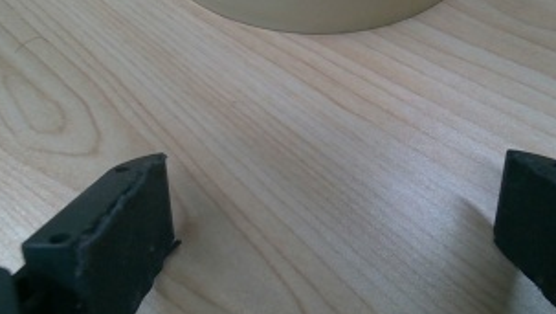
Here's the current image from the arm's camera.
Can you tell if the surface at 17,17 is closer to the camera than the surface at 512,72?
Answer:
No
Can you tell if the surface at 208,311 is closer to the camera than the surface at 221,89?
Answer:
Yes
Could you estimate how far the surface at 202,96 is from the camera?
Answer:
12.2 centimetres
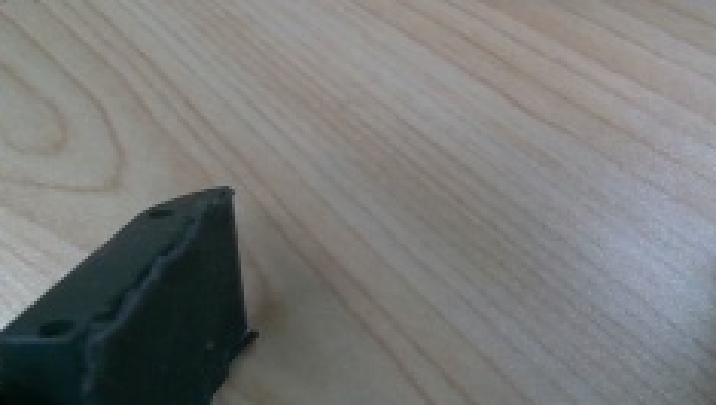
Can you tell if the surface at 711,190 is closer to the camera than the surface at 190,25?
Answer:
Yes
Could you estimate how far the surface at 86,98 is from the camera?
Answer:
12.8 centimetres
